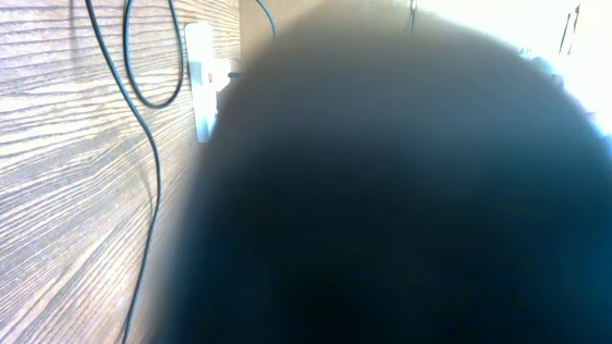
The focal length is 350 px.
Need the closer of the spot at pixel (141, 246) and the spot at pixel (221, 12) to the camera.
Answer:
the spot at pixel (141, 246)
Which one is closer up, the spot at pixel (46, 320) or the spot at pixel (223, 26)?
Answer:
the spot at pixel (46, 320)
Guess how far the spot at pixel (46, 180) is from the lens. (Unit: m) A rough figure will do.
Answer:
about 0.31 meters
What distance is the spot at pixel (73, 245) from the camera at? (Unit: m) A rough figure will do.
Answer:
about 0.35 meters
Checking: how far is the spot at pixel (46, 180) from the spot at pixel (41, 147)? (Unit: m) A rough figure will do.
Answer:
about 0.03 meters
